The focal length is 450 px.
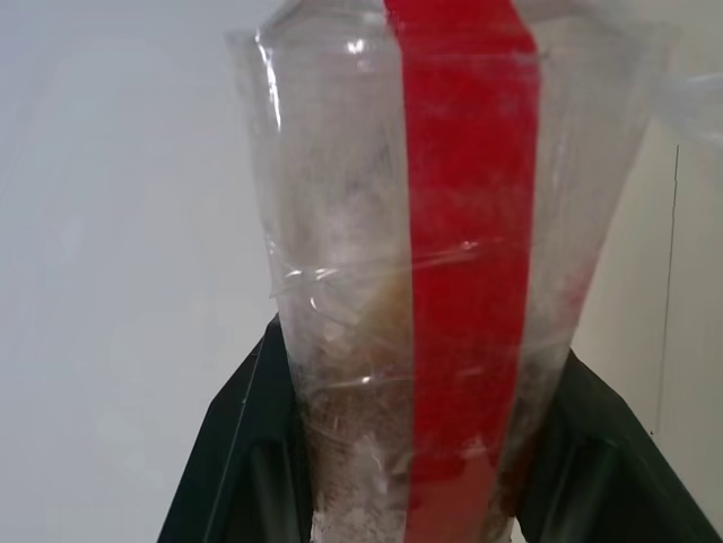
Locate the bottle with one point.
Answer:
(418, 283)

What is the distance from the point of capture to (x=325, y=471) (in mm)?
68

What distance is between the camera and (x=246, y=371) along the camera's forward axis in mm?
69

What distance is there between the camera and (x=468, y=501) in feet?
0.22

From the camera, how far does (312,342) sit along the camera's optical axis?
65 millimetres

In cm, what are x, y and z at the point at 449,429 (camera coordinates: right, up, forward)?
(1.2, -2.2, 6.2)

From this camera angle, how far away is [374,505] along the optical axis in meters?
0.07

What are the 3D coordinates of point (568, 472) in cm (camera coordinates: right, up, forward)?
(3.0, -2.8, 6.3)

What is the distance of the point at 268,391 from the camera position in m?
0.07

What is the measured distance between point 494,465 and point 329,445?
25 mm

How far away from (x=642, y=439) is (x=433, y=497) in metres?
0.03

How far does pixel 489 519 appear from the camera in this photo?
69 mm

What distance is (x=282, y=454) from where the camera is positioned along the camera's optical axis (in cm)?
6.1

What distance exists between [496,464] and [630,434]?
0.02m

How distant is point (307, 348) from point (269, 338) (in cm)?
1.2
